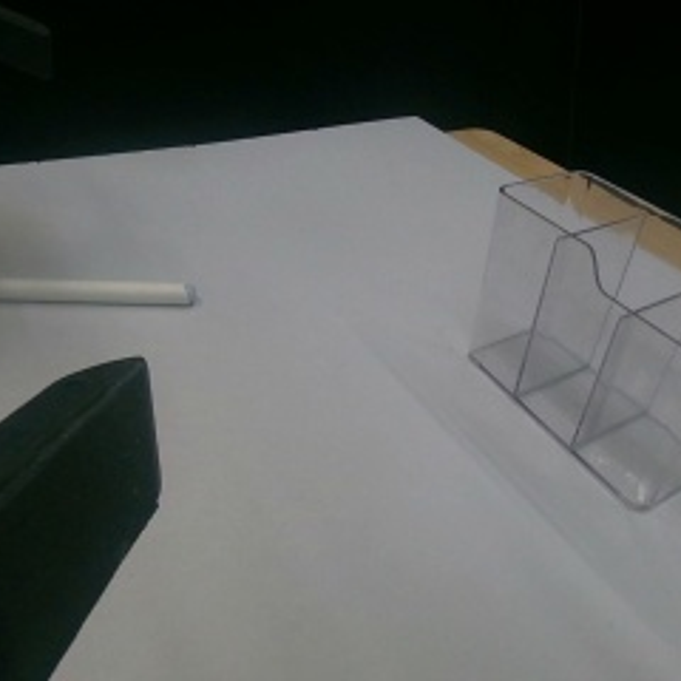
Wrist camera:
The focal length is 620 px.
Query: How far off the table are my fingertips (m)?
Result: around 0.144 m
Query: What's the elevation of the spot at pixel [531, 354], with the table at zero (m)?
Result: around 0.034 m
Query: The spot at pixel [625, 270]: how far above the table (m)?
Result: around 0.068 m
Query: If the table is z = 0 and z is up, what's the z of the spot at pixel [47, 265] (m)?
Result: around 0.000 m
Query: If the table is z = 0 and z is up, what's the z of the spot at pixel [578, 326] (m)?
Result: around 0.066 m
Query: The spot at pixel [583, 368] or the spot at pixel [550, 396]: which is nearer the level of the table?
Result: the spot at pixel [550, 396]
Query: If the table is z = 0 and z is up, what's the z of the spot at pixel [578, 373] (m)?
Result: around 0.044 m
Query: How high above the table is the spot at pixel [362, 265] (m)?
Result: around 0.000 m
